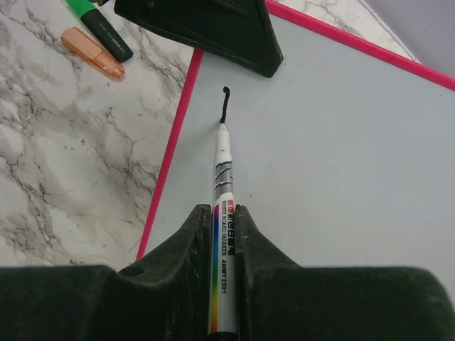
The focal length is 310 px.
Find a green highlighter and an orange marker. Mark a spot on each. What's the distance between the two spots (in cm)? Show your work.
Green highlighter: at (96, 23), depth ≈ 39.2 cm
Orange marker: at (77, 40), depth ≈ 38.2 cm
Gap across the image ≈ 3.3 cm
Depth gap = 39.2 - 38.2 = 1.0 cm
Distance = √(gap across the image² + depth gap²) = √(3.3² + 1.0²) = 3.4 cm
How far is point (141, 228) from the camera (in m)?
0.36
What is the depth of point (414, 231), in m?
0.26
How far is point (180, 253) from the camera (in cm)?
8.5
